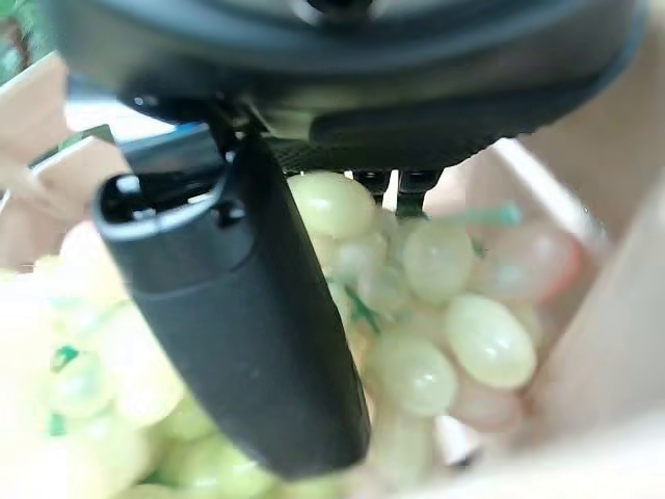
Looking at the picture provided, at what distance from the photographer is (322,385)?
6.8 cm

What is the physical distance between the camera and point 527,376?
3.80 inches

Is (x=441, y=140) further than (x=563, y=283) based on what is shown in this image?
No

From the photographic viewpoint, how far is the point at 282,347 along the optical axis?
0.197ft

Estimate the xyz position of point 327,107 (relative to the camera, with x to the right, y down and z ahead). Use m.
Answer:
(0.000, -0.025, 0.052)

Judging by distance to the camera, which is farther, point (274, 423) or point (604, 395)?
point (604, 395)

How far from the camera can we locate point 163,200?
53 mm

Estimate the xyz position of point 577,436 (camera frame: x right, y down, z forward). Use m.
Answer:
(0.087, 0.063, 0.108)

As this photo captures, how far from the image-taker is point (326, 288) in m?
0.072

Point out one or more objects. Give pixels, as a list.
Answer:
- green grapes [488, 338]

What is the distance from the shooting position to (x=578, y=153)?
116mm

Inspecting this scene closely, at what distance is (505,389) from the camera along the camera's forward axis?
0.320 ft

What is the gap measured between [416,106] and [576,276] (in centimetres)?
10.4

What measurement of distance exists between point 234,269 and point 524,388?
10.4 centimetres

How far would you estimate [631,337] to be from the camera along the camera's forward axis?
3.86 inches

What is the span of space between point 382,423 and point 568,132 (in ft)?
0.405

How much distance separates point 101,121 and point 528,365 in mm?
121

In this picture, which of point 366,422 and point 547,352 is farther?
point 547,352
